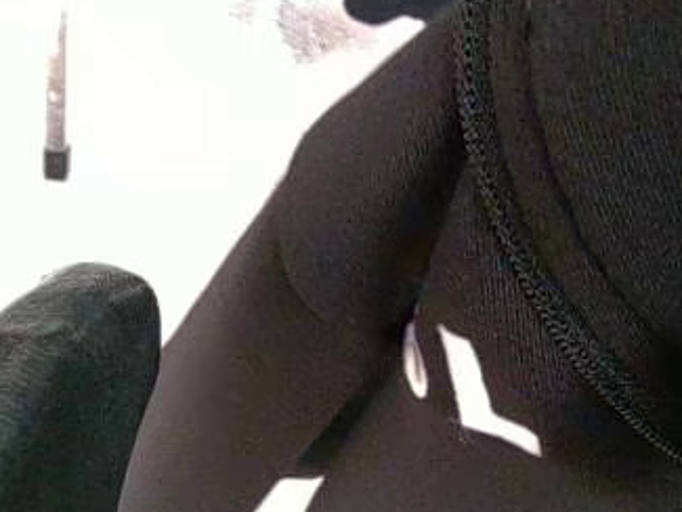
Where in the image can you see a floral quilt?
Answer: not in this picture
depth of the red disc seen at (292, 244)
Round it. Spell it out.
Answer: not in this picture
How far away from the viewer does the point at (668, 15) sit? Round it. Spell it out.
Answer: seven centimetres
